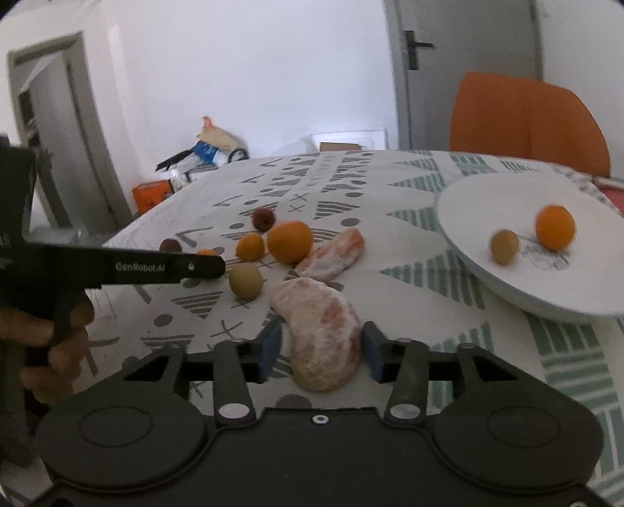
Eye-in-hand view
Q: Before I pick it up, is the yellowish-green fruit at <245, 280> wider than 10 mm?
A: Yes
Q: What's the depth to the peeled segment at <318, 335>? A rough figure will do.
A: The depth is 129 mm.
